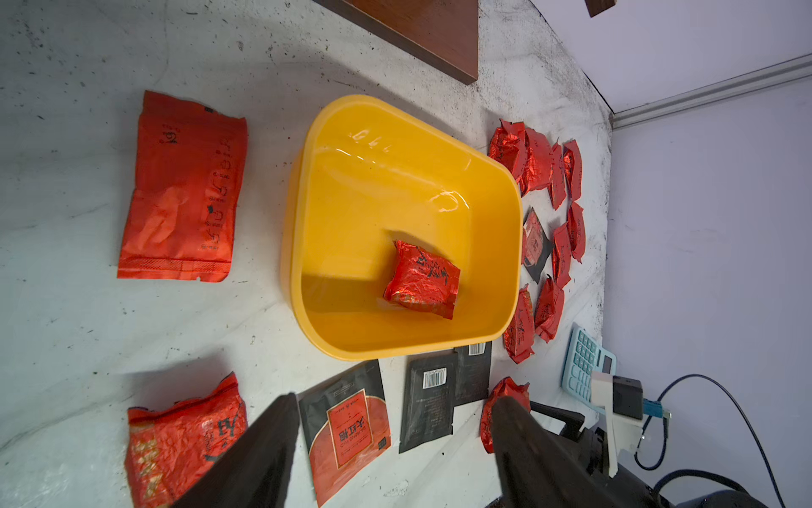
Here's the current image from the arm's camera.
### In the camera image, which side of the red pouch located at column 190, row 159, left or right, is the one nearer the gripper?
right

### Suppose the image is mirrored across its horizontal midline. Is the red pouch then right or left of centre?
left

